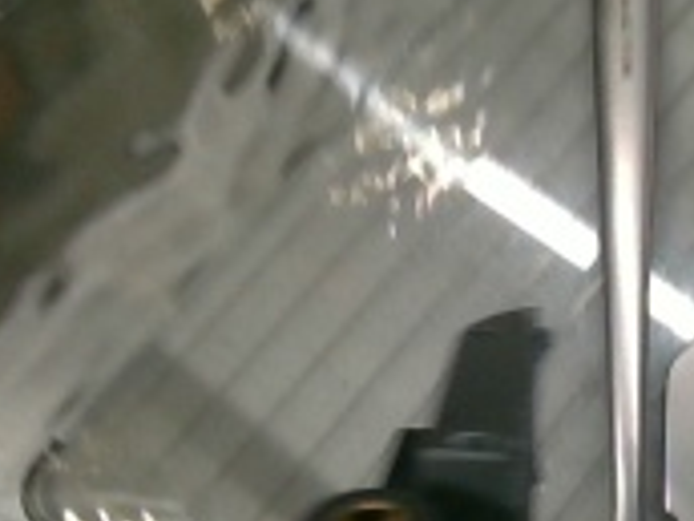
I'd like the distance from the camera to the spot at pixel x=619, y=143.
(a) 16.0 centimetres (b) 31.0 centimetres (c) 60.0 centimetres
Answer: (a) 16.0 centimetres
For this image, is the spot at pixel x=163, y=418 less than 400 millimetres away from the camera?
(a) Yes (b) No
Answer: (a) Yes
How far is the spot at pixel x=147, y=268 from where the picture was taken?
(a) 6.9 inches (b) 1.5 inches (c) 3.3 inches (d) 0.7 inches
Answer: (a) 6.9 inches
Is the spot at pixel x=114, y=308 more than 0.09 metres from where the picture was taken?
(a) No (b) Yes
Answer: (b) Yes
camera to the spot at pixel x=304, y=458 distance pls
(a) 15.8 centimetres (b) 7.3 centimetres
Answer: (a) 15.8 centimetres
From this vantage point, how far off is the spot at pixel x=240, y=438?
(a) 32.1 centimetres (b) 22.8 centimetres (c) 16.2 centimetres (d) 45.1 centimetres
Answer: (c) 16.2 centimetres
